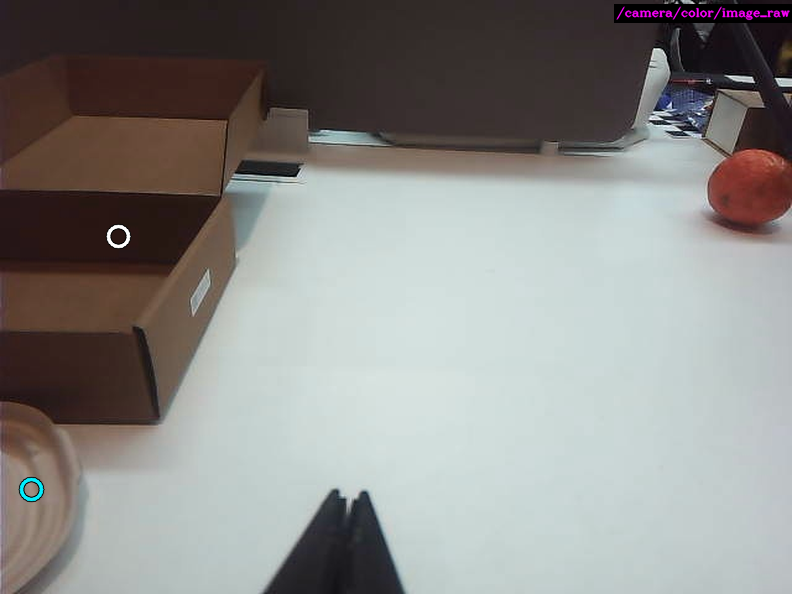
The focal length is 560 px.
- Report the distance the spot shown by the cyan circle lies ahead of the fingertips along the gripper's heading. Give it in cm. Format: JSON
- {"answer_cm": 11.3}
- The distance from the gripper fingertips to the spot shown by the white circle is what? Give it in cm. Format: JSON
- {"answer_cm": 42.4}
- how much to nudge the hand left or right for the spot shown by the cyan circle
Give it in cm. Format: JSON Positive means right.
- {"right_cm": -16.9}
